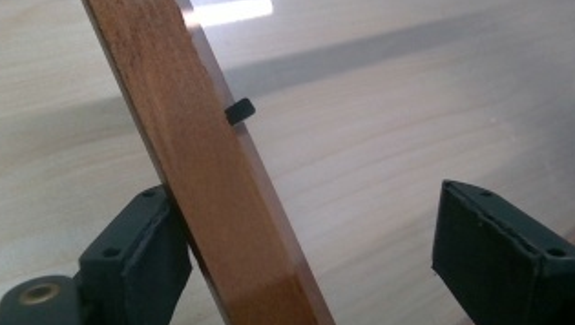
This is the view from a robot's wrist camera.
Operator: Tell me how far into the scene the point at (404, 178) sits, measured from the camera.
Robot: 7.9 in
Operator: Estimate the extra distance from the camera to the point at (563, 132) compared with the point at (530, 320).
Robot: 7.6 in
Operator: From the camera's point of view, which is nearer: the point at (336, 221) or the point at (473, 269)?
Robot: the point at (473, 269)
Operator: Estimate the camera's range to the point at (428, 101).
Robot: 9.4 in
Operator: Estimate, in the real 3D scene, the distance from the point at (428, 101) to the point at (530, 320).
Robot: 7.3 in
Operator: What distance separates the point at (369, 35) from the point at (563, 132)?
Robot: 5.5 in
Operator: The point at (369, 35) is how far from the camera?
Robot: 10.1 in
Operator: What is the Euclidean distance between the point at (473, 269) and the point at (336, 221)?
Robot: 3.6 in
